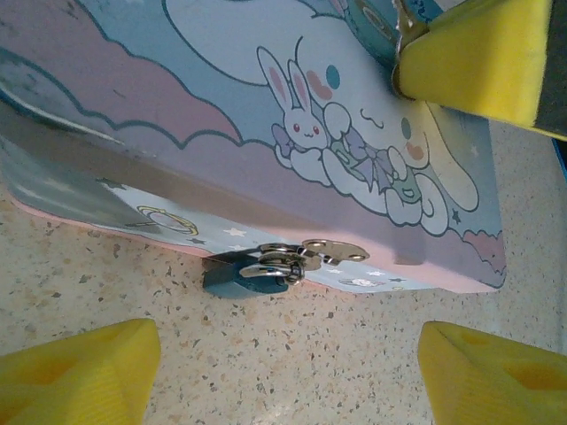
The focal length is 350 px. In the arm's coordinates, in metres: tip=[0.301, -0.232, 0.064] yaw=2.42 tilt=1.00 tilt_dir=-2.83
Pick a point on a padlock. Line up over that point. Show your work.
Padlock: at (241, 274)
Where the gripper would land: (201, 336)
Gap right in the picture: about 0.000 m
Gap up in the picture: about 0.021 m
Picture right, in the arm's axes = (cos(yaw), sin(yaw)) = (cos(2.42), sin(2.42)) = (-0.751, 0.661)
Picture up, in the arm's axes = (-sin(yaw), cos(yaw)) = (-0.661, -0.751)
Move = gap right * picture right + gap up * picture up = 0.000 * (-0.751, 0.661) + 0.021 * (-0.661, -0.751) = (-0.014, -0.016) m
Target = tip + move = (0.301, -0.232) + (-0.014, -0.016) = (0.287, -0.248) m
Length of the move = sqrt((-0.014)^2 + (-0.016)^2) = 0.021 m
Lined up before moving (within 0.02 m)? 0.021 >= 0.02, so no
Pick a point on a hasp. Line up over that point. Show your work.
Hasp: at (331, 253)
Where the gripper would land: (201, 336)
Gap right in the picture: about 0.009 m
Gap up in the picture: about 0.023 m
Picture right, in the arm's axes = (cos(yaw), sin(yaw)) = (cos(2.42), sin(2.42)) = (-0.751, 0.661)
Picture up, in the arm's axes = (-sin(yaw), cos(yaw)) = (-0.661, -0.751)
Move = gap right * picture right + gap up * picture up = 0.009 * (-0.751, 0.661) + 0.023 * (-0.661, -0.751) = (-0.022, -0.011) m
Target = tip + move = (0.301, -0.232) + (-0.022, -0.011) = (0.279, -0.243) m
Length of the move = sqrt((-0.022)^2 + (-0.011)^2) = 0.025 m
Lined up before moving (within 0.02 m)? 0.025 >= 0.02, so no
